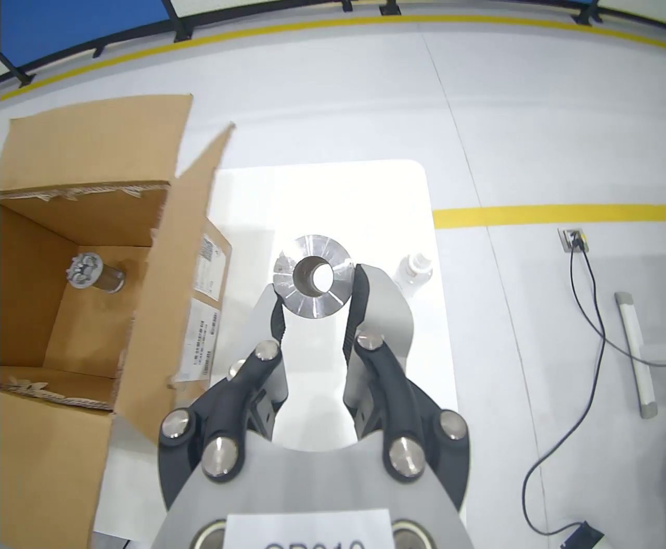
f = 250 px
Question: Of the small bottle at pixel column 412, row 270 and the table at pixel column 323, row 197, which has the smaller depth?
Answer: It looks like the small bottle is nearer.

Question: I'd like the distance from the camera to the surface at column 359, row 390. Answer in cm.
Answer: It's roughly 8.5 cm from the lens.

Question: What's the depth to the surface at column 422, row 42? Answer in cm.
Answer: Somewhere near 158.2 cm.

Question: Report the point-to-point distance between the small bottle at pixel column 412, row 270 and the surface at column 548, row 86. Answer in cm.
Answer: It comes to 208.1 cm.

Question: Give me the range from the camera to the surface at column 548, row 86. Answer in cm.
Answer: Somewhere near 140.9 cm.

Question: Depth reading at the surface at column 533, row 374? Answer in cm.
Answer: Around 85.1 cm.

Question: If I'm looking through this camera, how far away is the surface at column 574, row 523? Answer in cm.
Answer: 67.5 cm, roughly.

